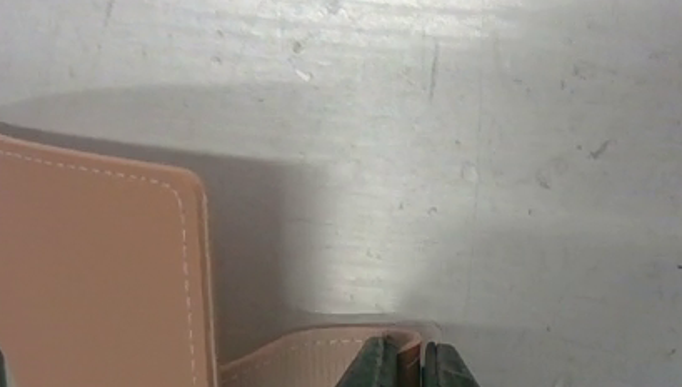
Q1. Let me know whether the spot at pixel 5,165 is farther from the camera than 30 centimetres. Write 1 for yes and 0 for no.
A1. 0

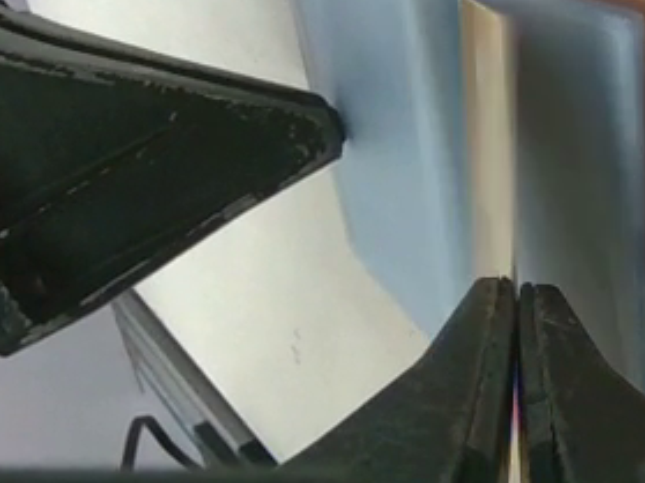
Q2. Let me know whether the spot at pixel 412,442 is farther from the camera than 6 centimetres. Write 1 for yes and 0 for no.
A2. 1

